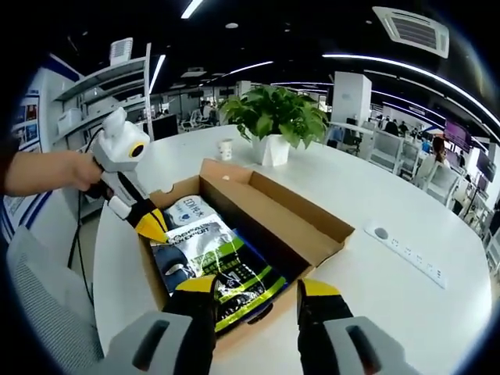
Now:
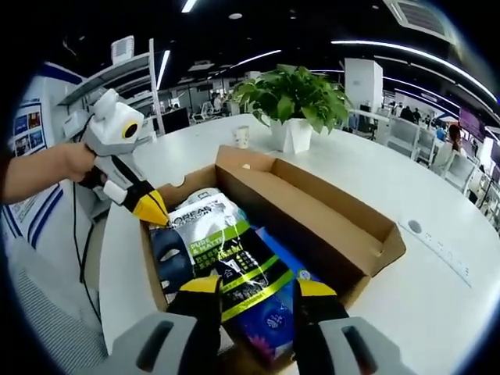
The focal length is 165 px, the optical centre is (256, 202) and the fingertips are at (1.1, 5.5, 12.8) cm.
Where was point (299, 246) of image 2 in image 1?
[262, 244]
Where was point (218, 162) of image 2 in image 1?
[202, 173]
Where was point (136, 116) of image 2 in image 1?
[142, 137]
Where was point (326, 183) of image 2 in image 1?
[296, 194]
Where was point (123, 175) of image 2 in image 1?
[128, 192]
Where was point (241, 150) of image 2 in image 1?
[223, 163]
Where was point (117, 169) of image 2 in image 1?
[122, 185]
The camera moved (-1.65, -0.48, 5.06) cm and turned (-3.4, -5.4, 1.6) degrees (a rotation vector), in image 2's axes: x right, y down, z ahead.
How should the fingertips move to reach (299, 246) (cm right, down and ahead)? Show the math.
Match in image 1: (262, 244)
Lens distortion: too large to triangulate
Depth by eye ≈ 16.9 cm
Right of the camera ≈ 4.6 cm
Down from the camera ≈ 4.7 cm
Offset = (right, down, depth) - fingertips = (4.6, 4.7, 16.9) - (1.1, 5.5, 12.8) = (3.5, -0.8, 4.1) cm
Between the fingers? no
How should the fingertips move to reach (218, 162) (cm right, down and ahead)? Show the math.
Match in image 1: (202, 173)
Lens distortion: small
Corrected for the turn = (202, 173) rotated by (3.4, 5.4, -1.6) degrees = (217, 165)
Disparity in y = 165 - 162 = 3 px, too small to triangulate
Depth by eye ≈ 29.7 cm
Right of the camera ≈ -7.1 cm
Down from the camera ≈ -7.6 cm
Offset = (right, down, depth) - fingertips = (-7.1, -7.6, 29.7) - (1.1, 5.5, 12.8) = (-8.2, -13.1, 16.9) cm
Between the fingers? no
